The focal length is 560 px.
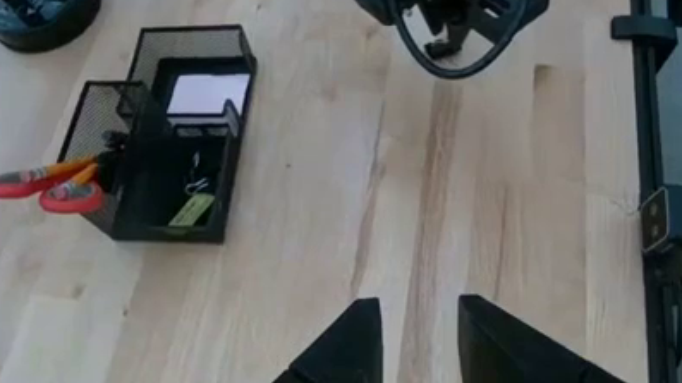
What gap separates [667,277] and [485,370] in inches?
15.95

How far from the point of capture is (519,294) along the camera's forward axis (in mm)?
437

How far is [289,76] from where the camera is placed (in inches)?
22.65

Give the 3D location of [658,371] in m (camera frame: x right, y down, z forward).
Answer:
(0.236, 0.134, 0.395)

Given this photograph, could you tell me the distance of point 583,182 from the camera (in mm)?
474

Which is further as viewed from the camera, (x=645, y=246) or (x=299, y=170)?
(x=299, y=170)

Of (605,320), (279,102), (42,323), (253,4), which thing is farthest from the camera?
(253,4)

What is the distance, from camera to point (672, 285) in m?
0.412

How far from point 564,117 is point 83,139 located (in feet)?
1.372

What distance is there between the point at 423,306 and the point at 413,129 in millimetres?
171

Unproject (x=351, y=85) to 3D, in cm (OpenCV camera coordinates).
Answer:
(1.1, -10.5, 56.0)

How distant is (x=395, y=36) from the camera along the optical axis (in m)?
0.580

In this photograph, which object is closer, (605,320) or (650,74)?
(605,320)

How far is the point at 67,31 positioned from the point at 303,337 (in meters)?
0.444

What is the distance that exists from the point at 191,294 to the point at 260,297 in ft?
0.200

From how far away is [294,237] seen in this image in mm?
489

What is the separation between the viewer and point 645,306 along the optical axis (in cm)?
41.8

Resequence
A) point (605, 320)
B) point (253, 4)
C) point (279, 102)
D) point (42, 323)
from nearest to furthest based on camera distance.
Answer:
point (605, 320)
point (42, 323)
point (279, 102)
point (253, 4)

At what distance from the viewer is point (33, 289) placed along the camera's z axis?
1.645 ft

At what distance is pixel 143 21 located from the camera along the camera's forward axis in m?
0.640

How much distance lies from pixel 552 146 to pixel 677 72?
1311 millimetres

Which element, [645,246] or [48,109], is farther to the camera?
[48,109]

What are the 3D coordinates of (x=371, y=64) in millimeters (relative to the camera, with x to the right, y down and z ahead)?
(32, -128, 568)
